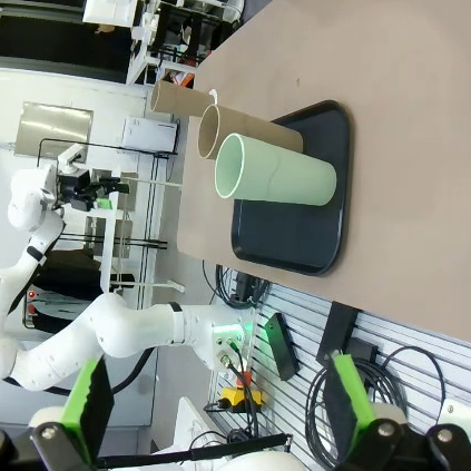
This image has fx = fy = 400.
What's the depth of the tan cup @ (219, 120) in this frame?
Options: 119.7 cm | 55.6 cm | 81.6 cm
55.6 cm
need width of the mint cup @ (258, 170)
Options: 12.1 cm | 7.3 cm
7.3 cm
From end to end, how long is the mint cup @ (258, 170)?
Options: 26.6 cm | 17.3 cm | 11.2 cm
17.3 cm
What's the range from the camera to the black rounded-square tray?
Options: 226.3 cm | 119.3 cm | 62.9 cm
62.9 cm
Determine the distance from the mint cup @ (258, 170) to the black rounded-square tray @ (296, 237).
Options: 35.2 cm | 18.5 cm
18.5 cm
